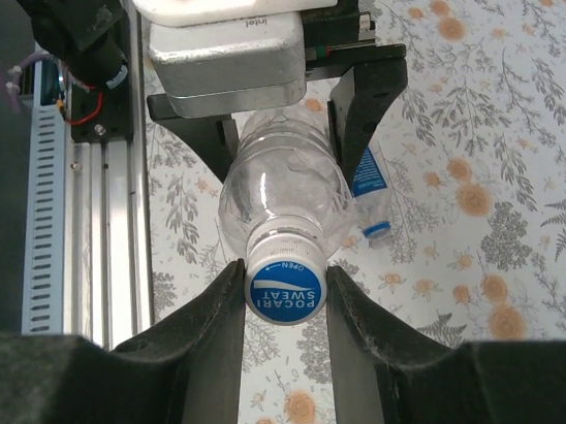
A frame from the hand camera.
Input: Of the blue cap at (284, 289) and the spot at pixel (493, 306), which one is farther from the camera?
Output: spot at pixel (493, 306)
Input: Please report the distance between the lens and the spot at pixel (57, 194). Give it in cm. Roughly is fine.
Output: 47
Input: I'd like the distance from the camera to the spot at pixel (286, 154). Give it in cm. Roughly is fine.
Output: 19
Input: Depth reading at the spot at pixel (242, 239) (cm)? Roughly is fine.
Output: 18
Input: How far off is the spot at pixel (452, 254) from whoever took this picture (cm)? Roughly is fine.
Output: 46
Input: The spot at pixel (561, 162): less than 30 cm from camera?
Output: No
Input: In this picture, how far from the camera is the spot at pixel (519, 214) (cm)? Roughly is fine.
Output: 48
